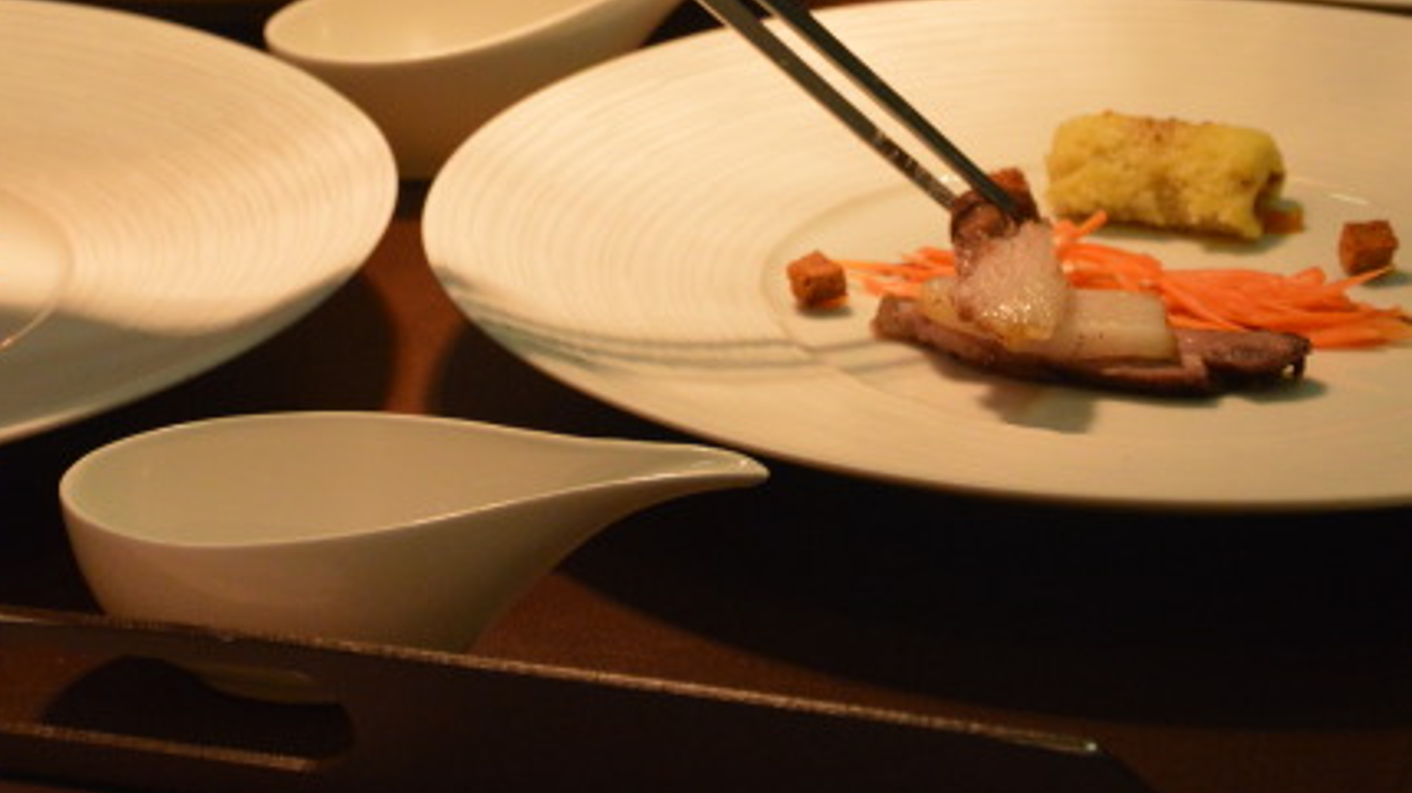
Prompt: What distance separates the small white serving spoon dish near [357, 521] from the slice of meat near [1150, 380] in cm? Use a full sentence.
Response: Measured point to point, the small white serving spoon dish near [357, 521] and the slice of meat near [1150, 380] are 18.2cm apart.

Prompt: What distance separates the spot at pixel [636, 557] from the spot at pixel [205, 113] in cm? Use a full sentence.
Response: Measured point to point, the spot at pixel [636, 557] and the spot at pixel [205, 113] are 20.2cm apart.

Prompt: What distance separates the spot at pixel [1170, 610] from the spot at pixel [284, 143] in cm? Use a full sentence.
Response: Measured point to point, the spot at pixel [1170, 610] and the spot at pixel [284, 143] are 26.0cm apart.

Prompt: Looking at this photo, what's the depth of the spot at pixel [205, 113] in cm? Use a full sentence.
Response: The range from the camera to the spot at pixel [205, 113] is 116.1cm.

